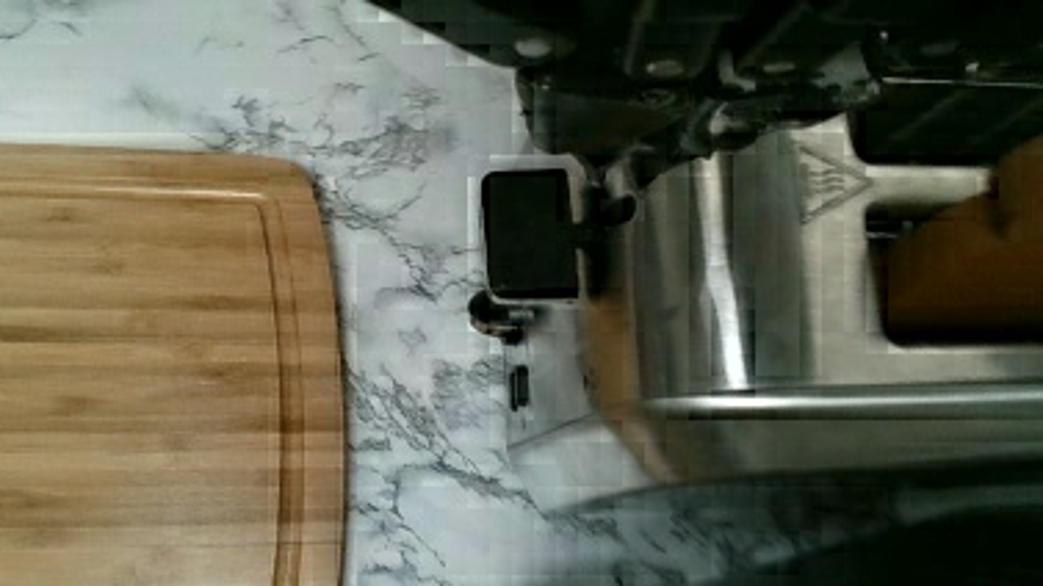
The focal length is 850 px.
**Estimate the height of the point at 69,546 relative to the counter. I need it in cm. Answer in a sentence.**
Its height is 1.8 cm.

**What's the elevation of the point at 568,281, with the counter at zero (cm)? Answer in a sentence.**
Its height is 15.4 cm.

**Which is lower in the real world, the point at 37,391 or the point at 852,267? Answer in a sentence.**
It's the point at 37,391.

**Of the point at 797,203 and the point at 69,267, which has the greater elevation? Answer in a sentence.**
The point at 797,203 is higher.

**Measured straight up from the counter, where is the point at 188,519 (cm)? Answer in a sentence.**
Its height is 1.7 cm.

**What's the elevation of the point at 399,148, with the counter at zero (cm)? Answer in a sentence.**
It's 0.0 cm up.

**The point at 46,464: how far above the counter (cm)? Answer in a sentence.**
Its height is 1.8 cm.

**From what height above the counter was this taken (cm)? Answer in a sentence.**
The camera is at 38.0 cm.

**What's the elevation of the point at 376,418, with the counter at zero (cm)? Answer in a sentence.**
Its height is 0.0 cm.

